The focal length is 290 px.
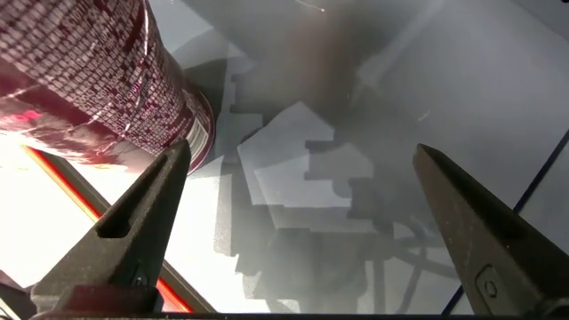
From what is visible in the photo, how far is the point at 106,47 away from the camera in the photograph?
0.071m
